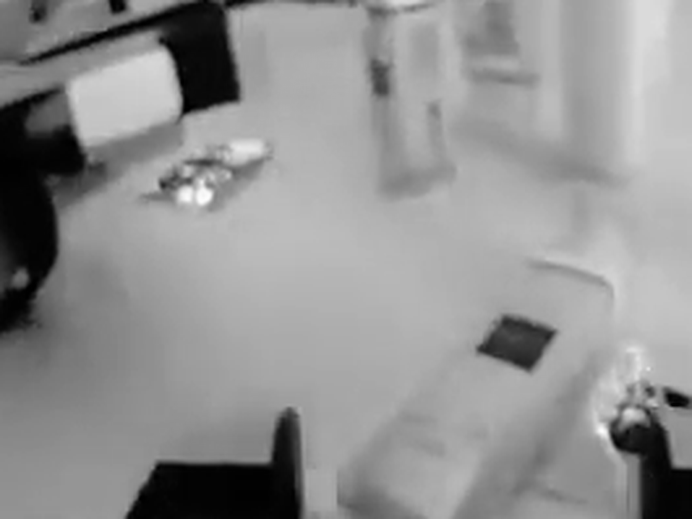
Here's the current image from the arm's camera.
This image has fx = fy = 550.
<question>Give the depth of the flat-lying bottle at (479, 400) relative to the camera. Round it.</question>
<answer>around 12 cm</answer>
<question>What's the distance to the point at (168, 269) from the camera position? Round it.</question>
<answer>around 24 cm</answer>
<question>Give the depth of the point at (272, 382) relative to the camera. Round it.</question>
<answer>around 17 cm</answer>
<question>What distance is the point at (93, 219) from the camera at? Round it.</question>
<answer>around 29 cm</answer>
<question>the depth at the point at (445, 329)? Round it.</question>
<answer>around 18 cm</answer>
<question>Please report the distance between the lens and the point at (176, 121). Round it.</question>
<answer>around 16 cm</answer>
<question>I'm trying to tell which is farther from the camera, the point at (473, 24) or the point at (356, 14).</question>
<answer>the point at (473, 24)</answer>
